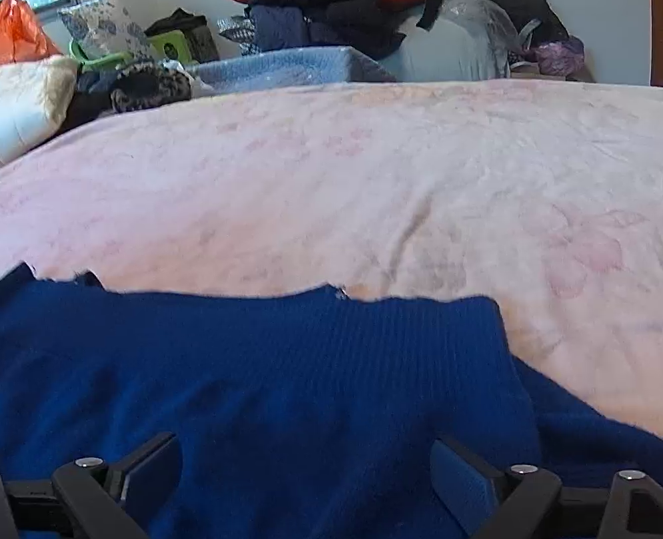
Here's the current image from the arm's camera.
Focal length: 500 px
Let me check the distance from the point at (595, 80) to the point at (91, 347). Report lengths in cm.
224.3 centimeters
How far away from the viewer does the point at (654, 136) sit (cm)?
37.3 centimeters
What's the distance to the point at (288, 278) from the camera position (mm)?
281 millimeters
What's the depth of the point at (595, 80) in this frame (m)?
1.850 meters
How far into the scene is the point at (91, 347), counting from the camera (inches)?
9.4 inches
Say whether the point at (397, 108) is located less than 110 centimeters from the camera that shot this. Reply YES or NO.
YES
